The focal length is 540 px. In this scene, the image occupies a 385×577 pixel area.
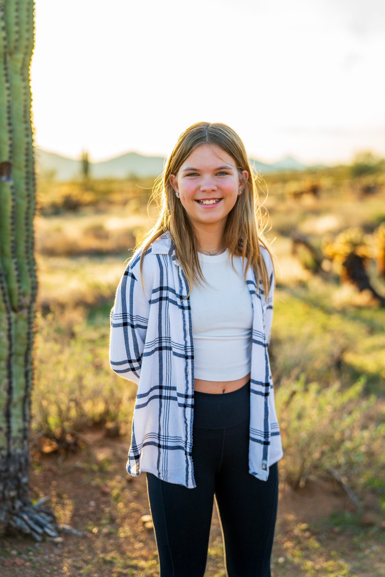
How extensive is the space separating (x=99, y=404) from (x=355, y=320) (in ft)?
16.2

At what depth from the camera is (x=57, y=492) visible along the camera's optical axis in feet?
11.3

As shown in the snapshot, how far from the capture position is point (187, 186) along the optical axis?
1.95 meters

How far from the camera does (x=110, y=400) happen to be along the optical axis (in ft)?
14.2

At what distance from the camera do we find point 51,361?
4.19 meters

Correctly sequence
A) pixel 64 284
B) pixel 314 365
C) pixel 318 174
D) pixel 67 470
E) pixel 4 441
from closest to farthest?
pixel 4 441
pixel 67 470
pixel 314 365
pixel 64 284
pixel 318 174

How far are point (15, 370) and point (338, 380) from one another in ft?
11.9

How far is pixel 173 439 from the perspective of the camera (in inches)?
74.0

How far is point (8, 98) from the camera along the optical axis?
2674mm

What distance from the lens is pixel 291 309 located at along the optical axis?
28.4ft

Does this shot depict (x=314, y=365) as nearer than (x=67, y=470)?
No

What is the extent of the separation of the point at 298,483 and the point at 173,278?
8.26 ft

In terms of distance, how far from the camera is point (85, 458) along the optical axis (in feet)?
12.8

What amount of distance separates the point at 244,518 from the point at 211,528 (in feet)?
5.22

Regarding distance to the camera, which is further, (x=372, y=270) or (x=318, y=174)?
(x=318, y=174)

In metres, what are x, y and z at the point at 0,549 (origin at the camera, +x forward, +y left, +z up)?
(2.79, 0.98, -1.34)

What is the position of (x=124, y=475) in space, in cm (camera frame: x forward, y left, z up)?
(378, 47, -130)

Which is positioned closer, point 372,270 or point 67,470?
point 67,470

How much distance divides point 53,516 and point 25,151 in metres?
2.02

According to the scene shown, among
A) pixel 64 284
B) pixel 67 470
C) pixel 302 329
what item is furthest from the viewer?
pixel 64 284

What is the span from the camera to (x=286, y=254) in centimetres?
1230

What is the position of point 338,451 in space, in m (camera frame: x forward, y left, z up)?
(3.78, -1.02, -1.13)

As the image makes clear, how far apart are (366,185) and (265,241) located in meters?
26.3
